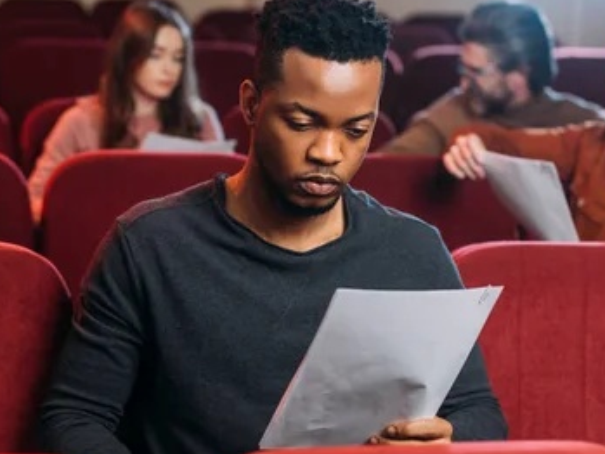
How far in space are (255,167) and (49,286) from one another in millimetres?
421

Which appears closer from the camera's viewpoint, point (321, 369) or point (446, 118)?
point (321, 369)

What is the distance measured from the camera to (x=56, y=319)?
2.25 metres

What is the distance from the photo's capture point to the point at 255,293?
77.0 inches

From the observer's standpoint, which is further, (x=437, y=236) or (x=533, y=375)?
(x=533, y=375)

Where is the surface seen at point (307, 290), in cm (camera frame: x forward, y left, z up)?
(196, -1, -7)

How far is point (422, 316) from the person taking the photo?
1.79 meters

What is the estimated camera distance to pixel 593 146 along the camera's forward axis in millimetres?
3272

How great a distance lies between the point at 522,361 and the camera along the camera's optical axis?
245cm

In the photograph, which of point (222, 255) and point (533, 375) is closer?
point (222, 255)

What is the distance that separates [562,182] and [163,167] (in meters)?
0.79

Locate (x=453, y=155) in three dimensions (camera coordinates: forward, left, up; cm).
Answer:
(325, -29, 14)

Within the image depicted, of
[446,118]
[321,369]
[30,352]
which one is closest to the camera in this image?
[321,369]

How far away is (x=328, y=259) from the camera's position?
6.49 feet

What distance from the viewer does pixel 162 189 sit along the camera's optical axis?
10.8 feet

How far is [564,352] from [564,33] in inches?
278

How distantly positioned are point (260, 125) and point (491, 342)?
68 cm

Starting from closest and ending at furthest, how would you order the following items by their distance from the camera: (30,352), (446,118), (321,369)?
(321,369) → (30,352) → (446,118)

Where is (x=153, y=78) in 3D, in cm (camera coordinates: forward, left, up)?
(429, 38, 38)

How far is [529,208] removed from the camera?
3.05 meters

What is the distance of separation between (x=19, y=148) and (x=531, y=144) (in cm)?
222

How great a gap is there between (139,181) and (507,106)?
125cm

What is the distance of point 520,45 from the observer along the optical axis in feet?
13.8
